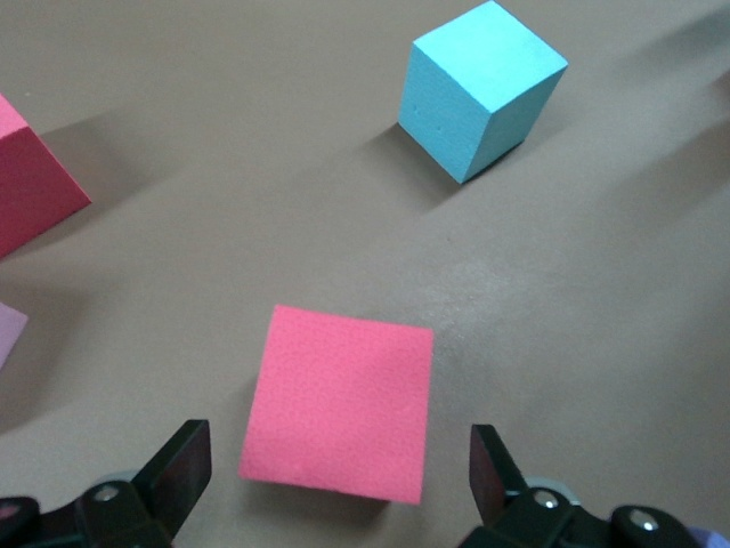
Q1. Relative to the camera, is the surface at (598, 196) farther off than the surface at (684, 507)?
A1. yes

Q2. What is the Euclidean distance between the surface at (684, 507) and the surface at (525, 403)?
A2. about 0.083 metres

Q3. Can you tell me which is farther away, the surface at (319, 418) or the surface at (159, 531)?
A3. the surface at (319, 418)

Q4. The surface at (415, 419) to the surface at (598, 196), how far?
A4. about 0.198 metres

Q5. Compute the depth difference, the surface at (525, 403) minus the surface at (415, 419).
A5. about 0.064 metres

Q6. Would you say the surface at (552, 145) lies more than 0.57 metres from where the camera is?
A6. no

Q7. Estimate how far the surface at (319, 418) lies from the surface at (159, 531) in the physical scene.
A7. about 0.069 metres

